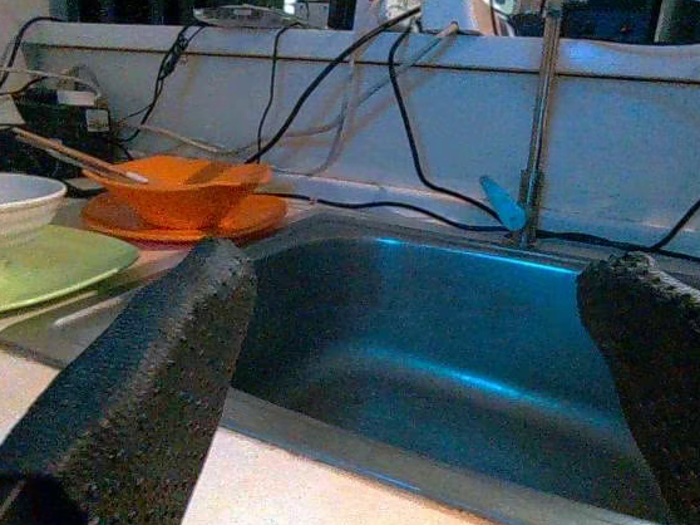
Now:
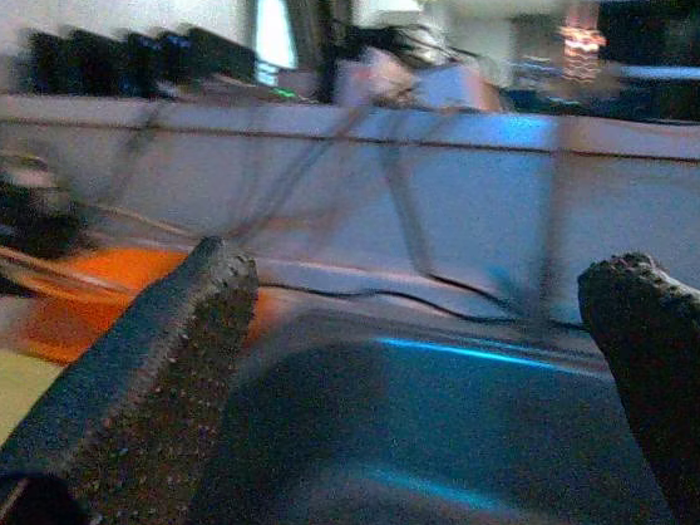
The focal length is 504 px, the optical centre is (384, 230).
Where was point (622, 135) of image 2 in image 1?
[604, 55]
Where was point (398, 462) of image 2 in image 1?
[391, 344]
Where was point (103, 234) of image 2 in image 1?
[138, 148]
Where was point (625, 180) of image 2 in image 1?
[605, 99]
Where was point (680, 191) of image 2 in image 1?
[655, 110]
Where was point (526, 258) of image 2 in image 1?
[513, 172]
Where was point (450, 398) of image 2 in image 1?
[438, 290]
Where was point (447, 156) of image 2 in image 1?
[445, 77]
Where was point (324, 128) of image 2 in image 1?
[335, 52]
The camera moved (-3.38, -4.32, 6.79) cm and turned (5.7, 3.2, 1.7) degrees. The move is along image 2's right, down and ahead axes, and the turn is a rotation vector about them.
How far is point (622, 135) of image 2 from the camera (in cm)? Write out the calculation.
Same point in image 1: (604, 55)
Lens distortion: small
With the camera's turn undone = (604, 55) rotated by (-5.7, -3.2, -1.7) degrees = (561, 107)
Disparity in x = 561 − 622 = -61 px
Pixels from centre = 561 − 384 = 177 px
Depth = (focal length × move right − pixels from centre × move ahead) ÷ disparity = (504 × (-3.38) − 177 × 6.79) ÷ (-61) = (-1703.52 − 1201.83) ÷ (-61) = -2905.35 ÷ (-61) = 47.6 cm
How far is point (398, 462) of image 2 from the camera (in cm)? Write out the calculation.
Same point in image 1: (391, 344)
Lens distortion: small
With the camera's turn undone = (391, 344) rotated by (-5.7, -3.2, -1.7) degrees = (367, 398)
Disparity in y = 398 − 462 = -64 px
Pixels from centre = 398 − 230 = 168 px
Depth = (focal length × move down − pixels from centre × move ahead) ÷ disparity = (504 × (-4.32) − 168 × 6.79) ÷ (-64) = (-2177.28 − 1140.72) ÷ (-64) = -3318 ÷ (-64) = 51.8 cm
